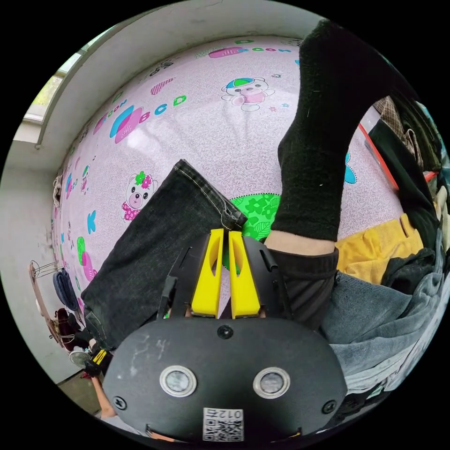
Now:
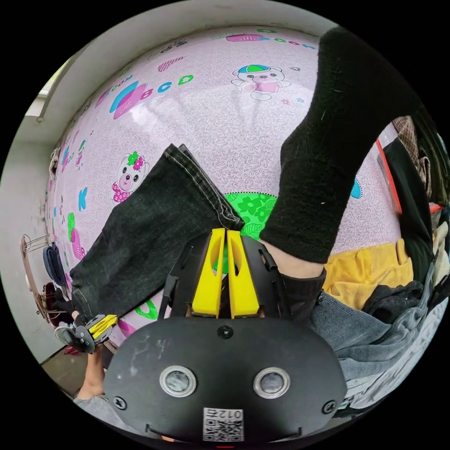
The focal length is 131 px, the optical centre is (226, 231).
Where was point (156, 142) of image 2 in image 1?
[161, 161]
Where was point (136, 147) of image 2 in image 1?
[142, 167]
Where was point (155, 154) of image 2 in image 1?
[162, 172]
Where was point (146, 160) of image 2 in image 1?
[154, 178]
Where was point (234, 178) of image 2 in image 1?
[238, 184]
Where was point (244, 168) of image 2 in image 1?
[246, 173]
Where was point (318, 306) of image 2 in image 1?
[336, 286]
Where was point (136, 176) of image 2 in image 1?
[146, 193]
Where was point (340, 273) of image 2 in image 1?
[351, 256]
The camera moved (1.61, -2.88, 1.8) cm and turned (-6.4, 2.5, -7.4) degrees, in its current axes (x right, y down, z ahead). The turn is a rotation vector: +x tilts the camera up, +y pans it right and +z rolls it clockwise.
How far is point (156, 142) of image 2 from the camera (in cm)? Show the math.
In image 1: (161, 161)
Lens distortion: too large to triangulate
Depth ≈ 31.1 cm
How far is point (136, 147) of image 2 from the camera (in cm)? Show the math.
In image 1: (142, 167)
Lens distortion: too large to triangulate
Depth ≈ 32.3 cm
